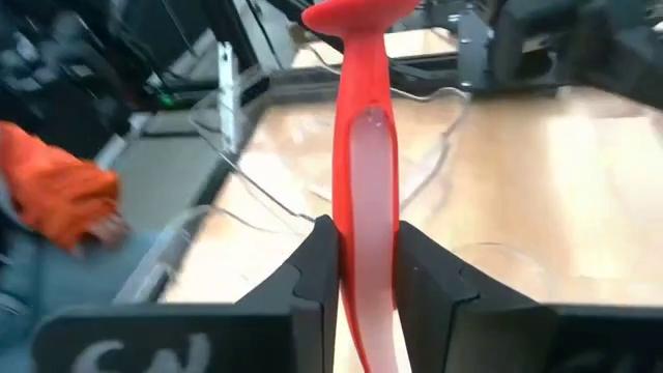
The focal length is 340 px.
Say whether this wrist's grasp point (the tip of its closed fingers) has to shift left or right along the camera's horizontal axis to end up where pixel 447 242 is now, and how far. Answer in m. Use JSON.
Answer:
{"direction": "right", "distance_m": 0.097}

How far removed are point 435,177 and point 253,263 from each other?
0.212m

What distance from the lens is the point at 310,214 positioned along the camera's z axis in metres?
0.369

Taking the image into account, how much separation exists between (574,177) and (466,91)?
15.7 centimetres

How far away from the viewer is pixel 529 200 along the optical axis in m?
0.316

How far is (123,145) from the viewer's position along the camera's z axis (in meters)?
2.131

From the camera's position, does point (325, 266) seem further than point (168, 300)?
No

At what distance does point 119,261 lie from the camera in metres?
0.609

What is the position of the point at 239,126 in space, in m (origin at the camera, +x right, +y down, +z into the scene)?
(-0.130, -0.082, 0.483)

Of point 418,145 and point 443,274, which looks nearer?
point 443,274

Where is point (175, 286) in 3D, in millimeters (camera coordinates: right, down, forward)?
(-162, 107, 351)

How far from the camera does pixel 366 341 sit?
0.106 m

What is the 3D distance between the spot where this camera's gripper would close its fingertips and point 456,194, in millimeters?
259

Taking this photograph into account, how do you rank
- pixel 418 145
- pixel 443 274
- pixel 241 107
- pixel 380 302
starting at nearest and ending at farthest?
pixel 443 274
pixel 380 302
pixel 418 145
pixel 241 107

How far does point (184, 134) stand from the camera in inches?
80.91

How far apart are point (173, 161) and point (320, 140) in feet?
5.576

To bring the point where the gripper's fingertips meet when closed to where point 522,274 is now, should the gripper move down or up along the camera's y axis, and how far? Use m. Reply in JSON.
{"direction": "down", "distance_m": 0.055}

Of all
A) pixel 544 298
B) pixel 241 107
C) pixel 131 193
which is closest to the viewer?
pixel 544 298

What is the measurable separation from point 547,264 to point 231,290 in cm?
28.4

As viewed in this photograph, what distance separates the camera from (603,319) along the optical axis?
0.111 ft

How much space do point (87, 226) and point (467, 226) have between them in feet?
2.083

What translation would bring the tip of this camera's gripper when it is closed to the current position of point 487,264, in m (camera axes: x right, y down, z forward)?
(0.124, 0.050, 0.177)

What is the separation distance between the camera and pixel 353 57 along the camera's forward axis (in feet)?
0.310

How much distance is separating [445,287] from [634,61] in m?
0.199

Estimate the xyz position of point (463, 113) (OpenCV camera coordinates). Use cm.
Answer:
(16.5, -8.8, 41.5)

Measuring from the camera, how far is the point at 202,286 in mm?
342

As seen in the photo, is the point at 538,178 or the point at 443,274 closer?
the point at 443,274
